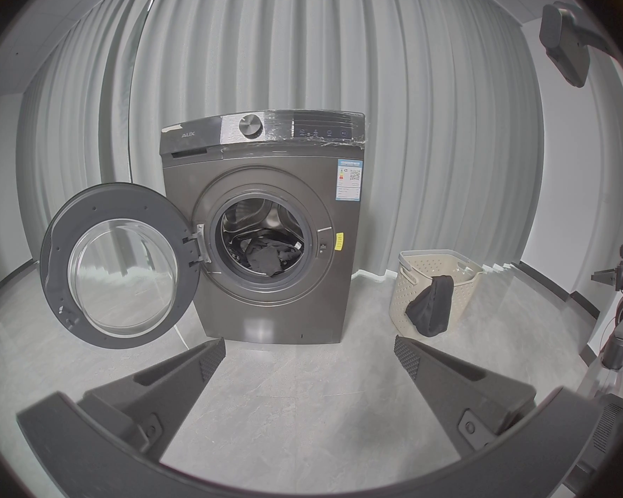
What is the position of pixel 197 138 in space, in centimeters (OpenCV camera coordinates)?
(-30.8, -30.2, 39.5)

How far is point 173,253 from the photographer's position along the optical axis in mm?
435

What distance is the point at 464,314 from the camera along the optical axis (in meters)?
0.854

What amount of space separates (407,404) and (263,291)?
652 mm

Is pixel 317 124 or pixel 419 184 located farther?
pixel 419 184

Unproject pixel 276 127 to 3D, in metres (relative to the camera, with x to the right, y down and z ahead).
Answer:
(-0.087, -0.307, 0.402)

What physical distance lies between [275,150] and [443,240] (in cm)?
136.0

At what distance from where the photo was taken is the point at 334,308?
637mm

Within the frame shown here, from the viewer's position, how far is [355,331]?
809 mm

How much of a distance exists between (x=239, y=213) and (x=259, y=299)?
0.416m

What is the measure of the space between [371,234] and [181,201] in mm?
1075

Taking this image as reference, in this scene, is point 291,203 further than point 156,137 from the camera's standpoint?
No

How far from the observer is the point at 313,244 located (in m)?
0.547

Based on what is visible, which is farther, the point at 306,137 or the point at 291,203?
the point at 291,203

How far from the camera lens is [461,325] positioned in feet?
2.574

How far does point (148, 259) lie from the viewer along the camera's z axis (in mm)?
376

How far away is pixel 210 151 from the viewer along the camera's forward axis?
1.360ft
